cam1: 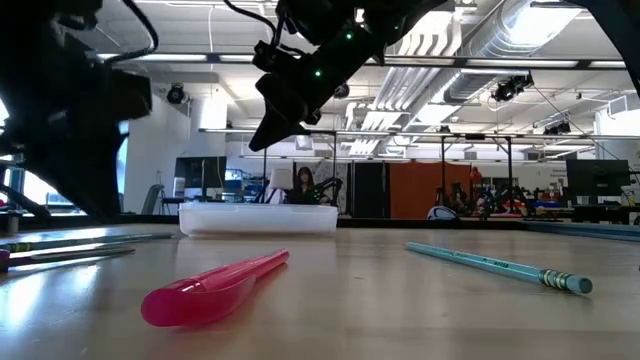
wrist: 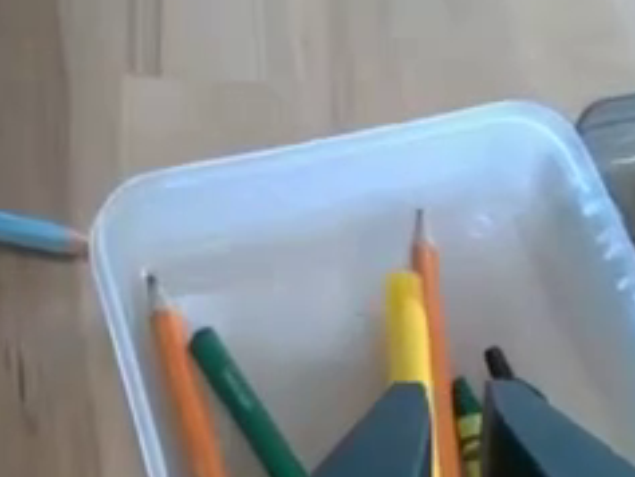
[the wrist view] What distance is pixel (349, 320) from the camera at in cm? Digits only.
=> 23.9
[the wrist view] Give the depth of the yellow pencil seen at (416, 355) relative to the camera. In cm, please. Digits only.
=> 22.6
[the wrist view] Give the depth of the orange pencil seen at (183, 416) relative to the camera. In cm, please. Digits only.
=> 21.8
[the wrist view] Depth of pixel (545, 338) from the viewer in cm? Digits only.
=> 24.7
